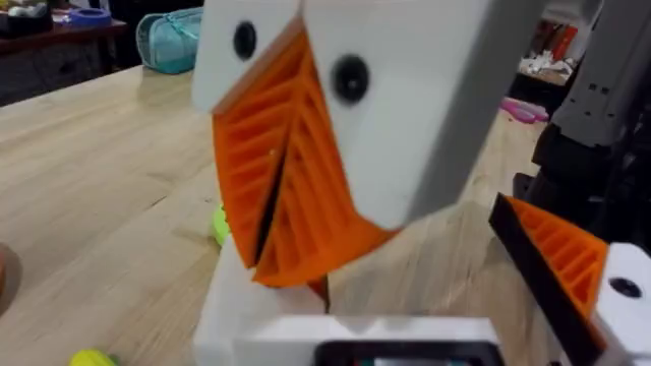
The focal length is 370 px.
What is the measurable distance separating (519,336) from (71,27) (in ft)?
5.55

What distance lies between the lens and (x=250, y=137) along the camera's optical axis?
131 millimetres

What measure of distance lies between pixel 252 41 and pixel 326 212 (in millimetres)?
57

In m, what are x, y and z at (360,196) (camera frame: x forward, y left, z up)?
(0.092, -0.009, -0.002)

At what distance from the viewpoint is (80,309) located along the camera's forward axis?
0.952 ft

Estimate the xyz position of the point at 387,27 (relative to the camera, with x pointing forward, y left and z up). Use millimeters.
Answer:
(80, -14, 34)

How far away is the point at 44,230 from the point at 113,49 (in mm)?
1515

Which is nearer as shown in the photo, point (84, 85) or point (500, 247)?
point (500, 247)

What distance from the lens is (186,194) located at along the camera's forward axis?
41.8 centimetres

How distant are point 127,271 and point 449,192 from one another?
1.038 ft

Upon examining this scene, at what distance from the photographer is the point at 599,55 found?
0.33 meters

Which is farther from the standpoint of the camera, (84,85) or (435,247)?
(84,85)

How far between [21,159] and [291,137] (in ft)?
1.53

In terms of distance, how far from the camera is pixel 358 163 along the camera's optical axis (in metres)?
0.09

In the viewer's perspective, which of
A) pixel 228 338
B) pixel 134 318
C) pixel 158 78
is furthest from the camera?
pixel 158 78

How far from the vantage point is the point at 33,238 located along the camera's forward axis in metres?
0.34

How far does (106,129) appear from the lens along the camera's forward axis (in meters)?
0.51

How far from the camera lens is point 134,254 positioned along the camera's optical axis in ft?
1.12

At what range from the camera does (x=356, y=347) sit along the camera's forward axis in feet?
0.30

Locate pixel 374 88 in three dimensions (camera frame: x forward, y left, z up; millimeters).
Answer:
(85, -12, 22)

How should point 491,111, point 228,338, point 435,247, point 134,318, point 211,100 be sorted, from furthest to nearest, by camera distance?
point 435,247
point 134,318
point 211,100
point 228,338
point 491,111

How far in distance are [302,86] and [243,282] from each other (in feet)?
0.27

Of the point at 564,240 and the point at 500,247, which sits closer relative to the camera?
the point at 564,240
